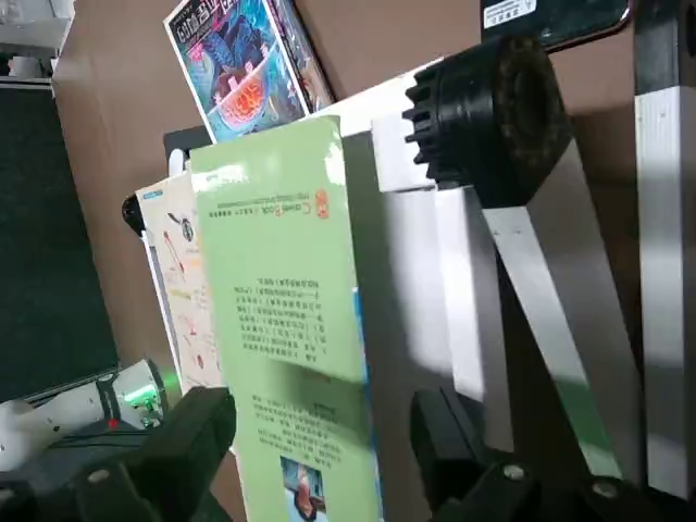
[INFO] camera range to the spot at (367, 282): 0.196 m
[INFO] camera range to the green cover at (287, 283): 0.175 m
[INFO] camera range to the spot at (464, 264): 0.137 m
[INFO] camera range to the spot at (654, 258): 0.174 m
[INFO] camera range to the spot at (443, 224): 0.140 m
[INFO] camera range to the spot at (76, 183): 1.644 m
